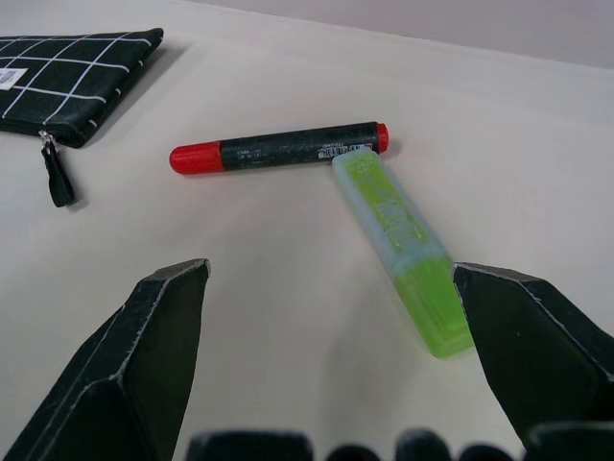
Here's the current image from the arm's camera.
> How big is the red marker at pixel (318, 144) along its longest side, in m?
0.126 meters.
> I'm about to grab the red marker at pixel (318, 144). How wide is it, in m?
0.018 meters.
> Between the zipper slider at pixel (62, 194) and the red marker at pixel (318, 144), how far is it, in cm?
15.5 centimeters.
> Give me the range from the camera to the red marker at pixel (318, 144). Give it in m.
0.213 meters.
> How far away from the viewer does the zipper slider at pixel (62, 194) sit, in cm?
22.4 centimeters.
